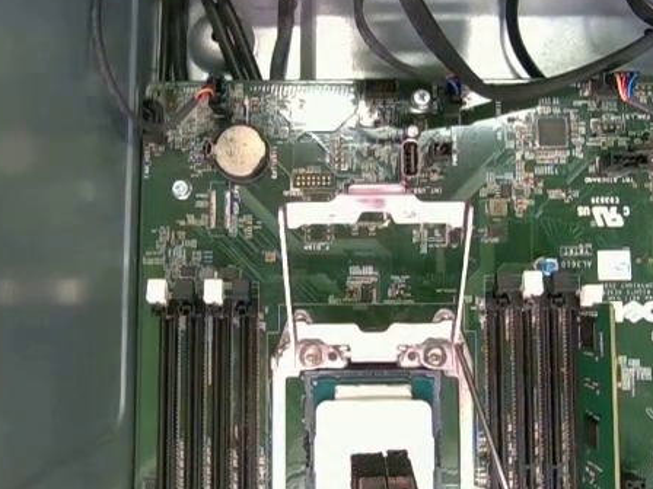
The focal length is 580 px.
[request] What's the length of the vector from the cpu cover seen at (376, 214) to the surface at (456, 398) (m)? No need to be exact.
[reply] 0.08 meters.
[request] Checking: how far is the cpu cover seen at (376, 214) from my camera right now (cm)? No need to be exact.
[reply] 22 centimeters.
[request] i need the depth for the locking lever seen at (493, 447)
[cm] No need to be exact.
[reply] 21 centimeters.
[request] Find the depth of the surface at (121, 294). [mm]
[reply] 219 millimeters.
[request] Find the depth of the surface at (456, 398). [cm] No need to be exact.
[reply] 22 centimeters.
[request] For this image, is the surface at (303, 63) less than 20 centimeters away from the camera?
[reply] No.
